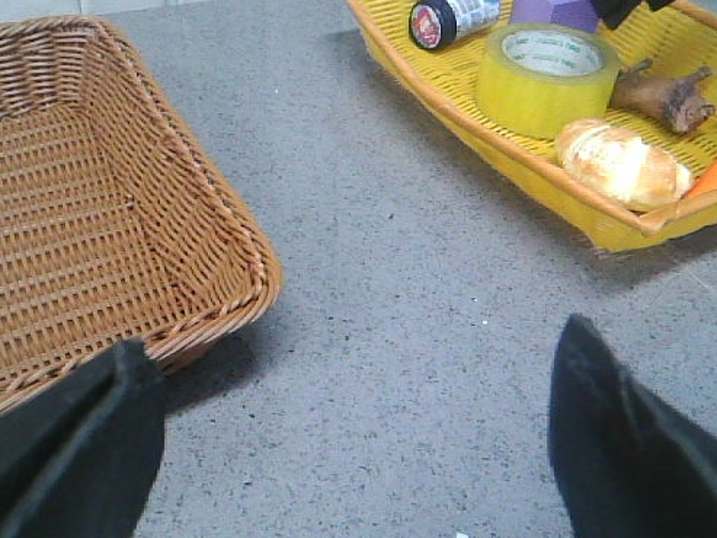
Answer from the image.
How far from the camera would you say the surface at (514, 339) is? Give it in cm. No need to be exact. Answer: Roughly 42 cm from the viewpoint.
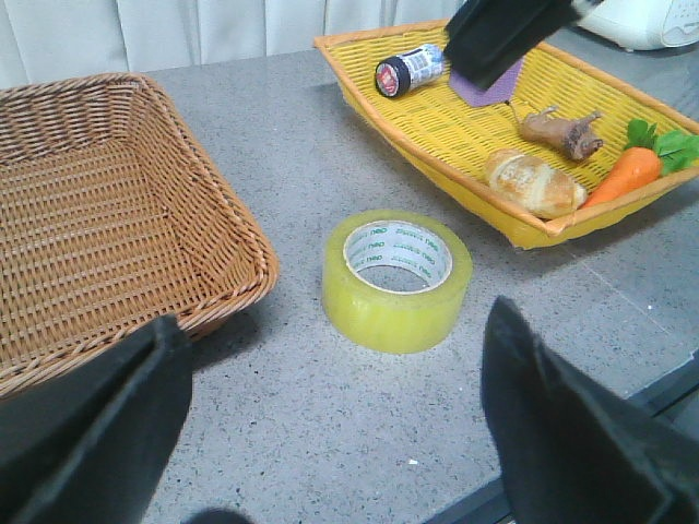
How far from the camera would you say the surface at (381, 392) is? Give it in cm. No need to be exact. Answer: Roughly 36 cm from the viewpoint.
